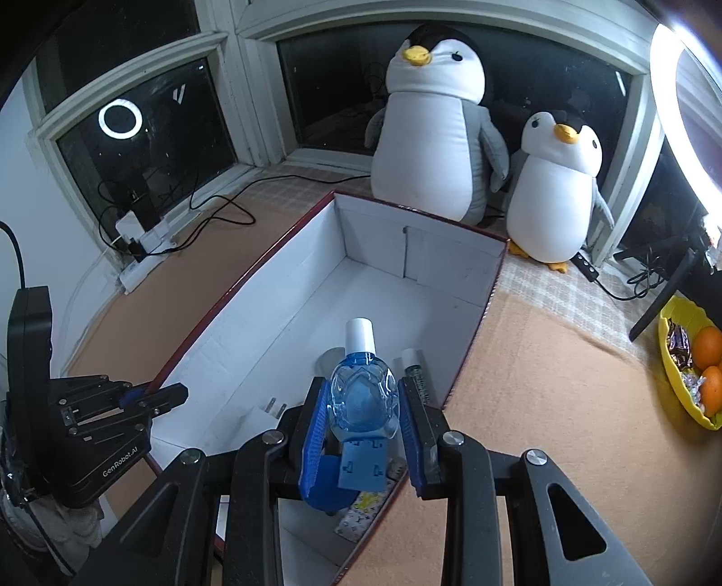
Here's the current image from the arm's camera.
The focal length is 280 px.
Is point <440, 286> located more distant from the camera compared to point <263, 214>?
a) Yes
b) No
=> b
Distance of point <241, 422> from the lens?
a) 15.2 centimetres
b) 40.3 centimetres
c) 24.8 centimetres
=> c
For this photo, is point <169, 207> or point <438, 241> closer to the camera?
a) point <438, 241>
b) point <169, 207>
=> a
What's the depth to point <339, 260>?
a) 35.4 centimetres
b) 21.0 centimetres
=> a
